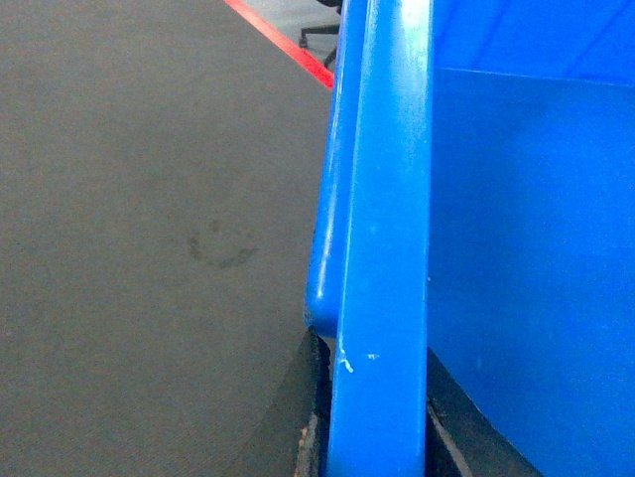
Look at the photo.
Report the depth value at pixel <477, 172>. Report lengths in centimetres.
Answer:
approximately 26.6 cm
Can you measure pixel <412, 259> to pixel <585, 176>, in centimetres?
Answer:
approximately 25.1 cm
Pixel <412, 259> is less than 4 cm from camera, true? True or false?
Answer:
false
